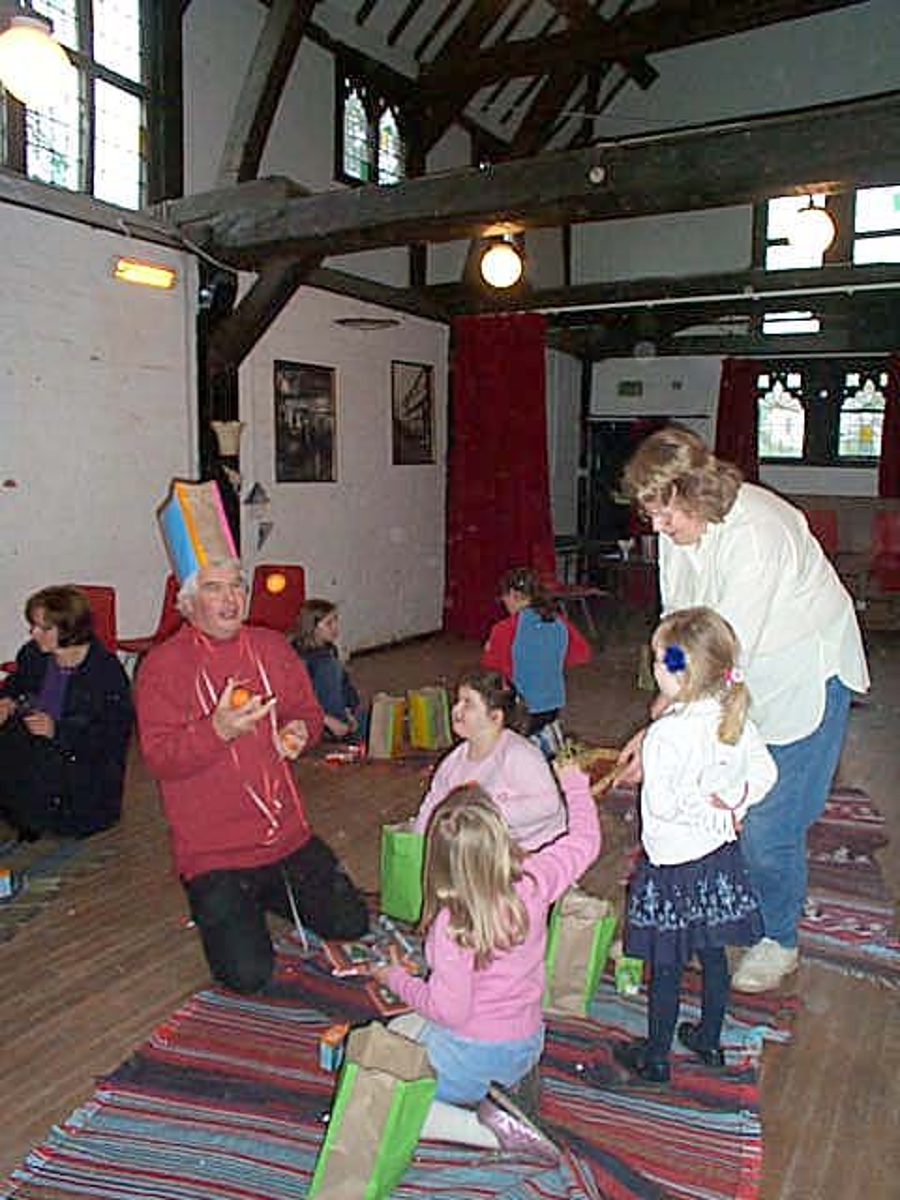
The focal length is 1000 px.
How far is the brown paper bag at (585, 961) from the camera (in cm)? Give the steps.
Endpoints: (588, 894), (563, 1016)
Physical size ≈ 35.2 cm
Size in pixels = √((588 - 563)² + (1016 - 894)²) = 125 px
Distance = focal length · physical size / size in pixels = 1000 · 35.2 / 125 = 281.6 cm
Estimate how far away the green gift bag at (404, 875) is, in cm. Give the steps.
Endpoints: (402, 824), (400, 922)
Physical size ≈ 32.2 cm
Size in pixels = √((402 - 400)² + (922 - 824)²) = 98 px
Distance = focal length · physical size / size in pixels = 1000 · 32.2 / 98 = 328.6 cm
